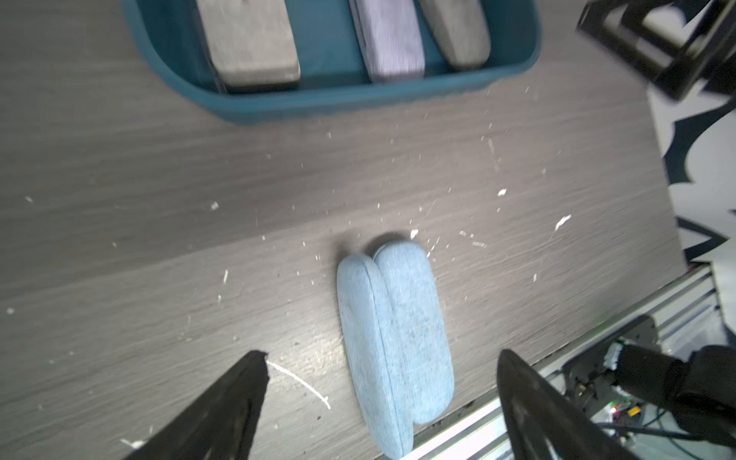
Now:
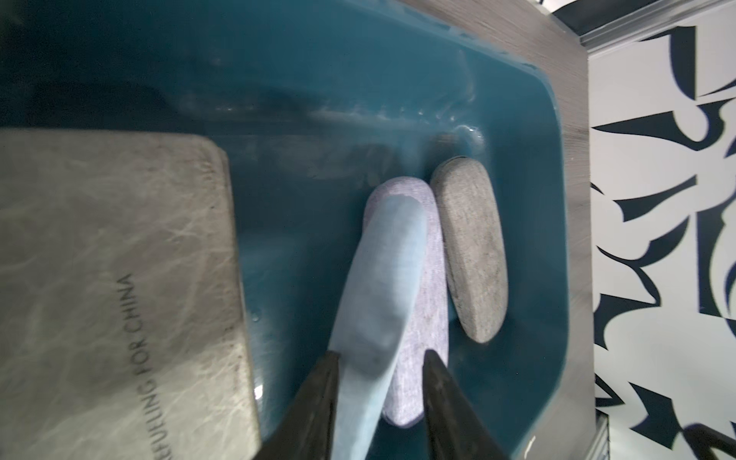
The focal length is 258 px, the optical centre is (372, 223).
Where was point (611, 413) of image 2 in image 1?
[713, 257]
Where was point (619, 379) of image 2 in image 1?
[715, 212]
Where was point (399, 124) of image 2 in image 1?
out of view
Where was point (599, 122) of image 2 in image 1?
out of view
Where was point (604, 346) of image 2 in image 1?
[687, 180]
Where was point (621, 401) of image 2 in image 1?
[725, 238]
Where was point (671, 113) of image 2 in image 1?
out of view
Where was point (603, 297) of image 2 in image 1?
[674, 122]
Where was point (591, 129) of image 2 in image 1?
out of view
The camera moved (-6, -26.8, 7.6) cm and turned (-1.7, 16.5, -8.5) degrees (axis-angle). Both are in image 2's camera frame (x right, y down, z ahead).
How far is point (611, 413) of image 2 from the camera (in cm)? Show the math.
In image 1: (713, 257)
Lens distortion: small, but non-square pixels can throw off triangulation
Depth ≈ 56.1 cm
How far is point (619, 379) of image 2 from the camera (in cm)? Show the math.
In image 1: (715, 212)
Lens distortion: small, but non-square pixels can throw off triangulation
Depth ≈ 54.5 cm
